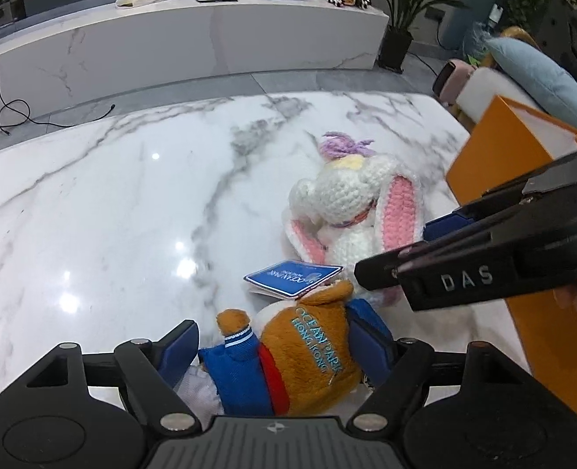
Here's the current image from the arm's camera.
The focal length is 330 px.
The distance from the camera to the surface at (233, 337) is 129 mm.
The distance from the camera to the surface at (79, 313) is 185 mm.
The distance from the camera to the surface at (78, 173) is 254 mm.
The distance from the camera to the surface at (468, 193) is 290 mm.
The distance from the camera to the surface at (380, 377) is 101 mm.
The distance from the camera to the surface at (393, 40) is 1350 mm.
Between the surface at (393, 40) and the surface at (468, 193), the distance is 1438 mm.
